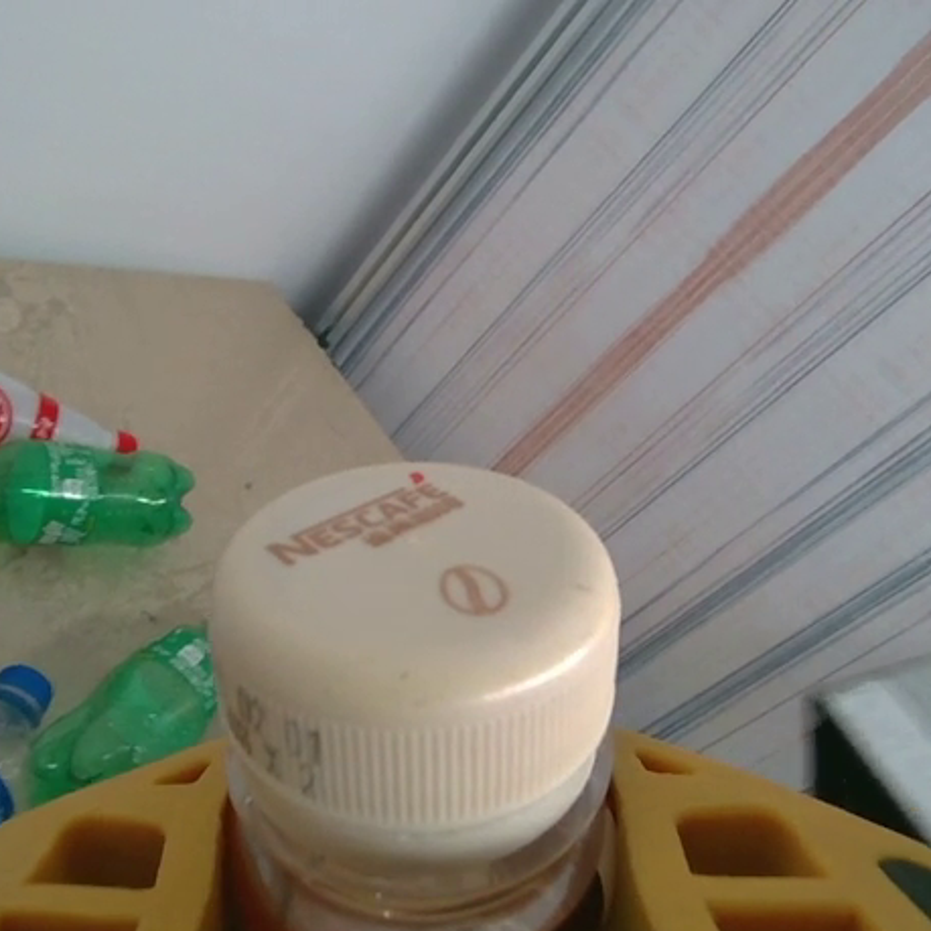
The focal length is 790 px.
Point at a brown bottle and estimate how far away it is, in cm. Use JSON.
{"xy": [414, 611], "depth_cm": 6.3}
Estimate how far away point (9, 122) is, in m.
0.546
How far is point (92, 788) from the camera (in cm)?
7.9
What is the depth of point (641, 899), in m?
0.063
